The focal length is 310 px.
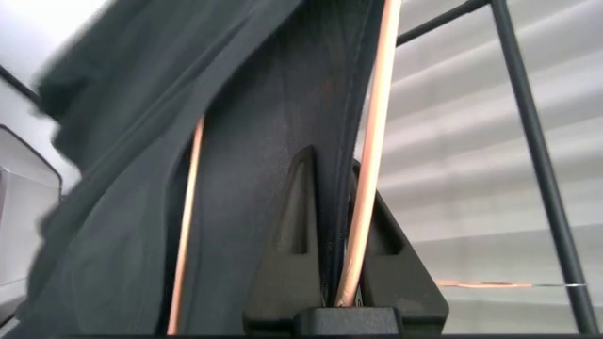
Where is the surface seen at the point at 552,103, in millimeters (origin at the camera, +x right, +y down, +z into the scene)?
(798, -212, 949)

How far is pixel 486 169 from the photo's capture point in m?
1.049

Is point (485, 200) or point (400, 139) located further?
point (400, 139)

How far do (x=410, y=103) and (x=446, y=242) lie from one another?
0.586 metres

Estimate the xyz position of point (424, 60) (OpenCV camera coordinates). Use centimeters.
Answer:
(52.4, -46.1, 127.5)

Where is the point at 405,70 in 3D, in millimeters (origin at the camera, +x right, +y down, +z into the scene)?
(464, -439, 1331)

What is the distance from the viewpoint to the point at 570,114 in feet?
2.998

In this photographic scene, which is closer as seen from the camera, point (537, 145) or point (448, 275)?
point (537, 145)

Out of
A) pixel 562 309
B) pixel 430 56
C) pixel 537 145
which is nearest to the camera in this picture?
pixel 537 145

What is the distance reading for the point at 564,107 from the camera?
0.927 metres

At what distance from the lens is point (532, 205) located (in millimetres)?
940

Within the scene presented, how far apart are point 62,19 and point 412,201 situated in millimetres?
1431

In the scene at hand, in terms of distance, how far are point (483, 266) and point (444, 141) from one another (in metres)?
0.462

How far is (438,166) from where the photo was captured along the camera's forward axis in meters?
1.168

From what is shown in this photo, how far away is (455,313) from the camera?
1.018 metres

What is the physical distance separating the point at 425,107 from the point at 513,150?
1.203ft

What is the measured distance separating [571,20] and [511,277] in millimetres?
835

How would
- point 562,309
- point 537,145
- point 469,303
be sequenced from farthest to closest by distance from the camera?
point 469,303
point 562,309
point 537,145

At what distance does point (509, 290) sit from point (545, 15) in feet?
2.984

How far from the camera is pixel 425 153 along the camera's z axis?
1.212m

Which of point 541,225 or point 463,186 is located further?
point 463,186

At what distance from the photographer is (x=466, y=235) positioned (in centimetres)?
105.6

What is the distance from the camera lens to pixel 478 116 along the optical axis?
1099 mm
